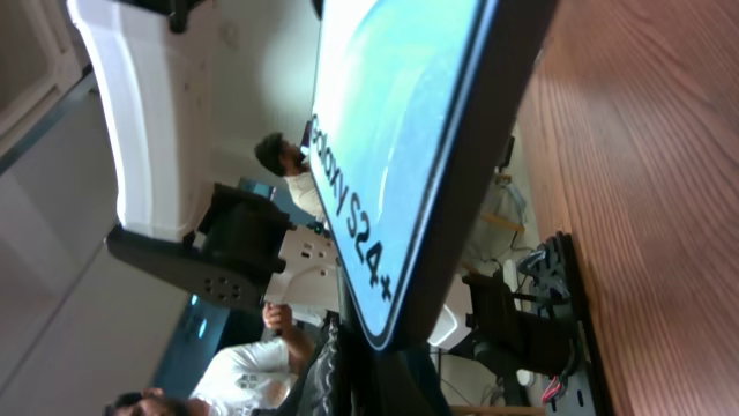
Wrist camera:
<question>Distance of the spot at (x=37, y=116) from camera < 4.2 metres?
A) No
B) Yes</question>
<answer>B</answer>
<question>Is the spot at (x=94, y=387) less than 2 metres away from where the picture was taken?
A) No
B) Yes</question>
<answer>A</answer>
<question>Not the pixel distance, the real one: how far is the spot at (x=49, y=210) from the spot at (x=495, y=212)?
A) 3.5 metres
B) 5.9 metres</question>
<answer>A</answer>
